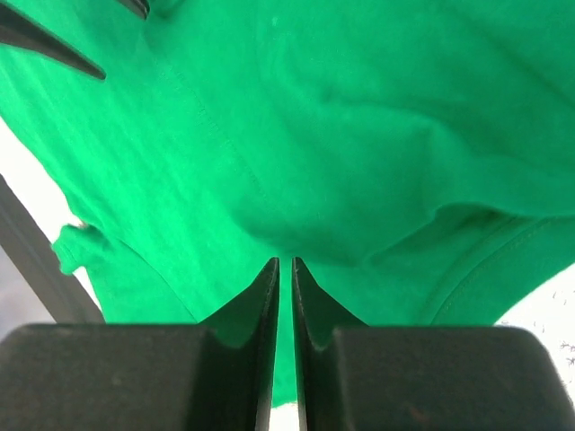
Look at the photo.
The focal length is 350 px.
Q: Distance, please: fingertips to the green shirt at x=384, y=141.
A: 6.5 cm
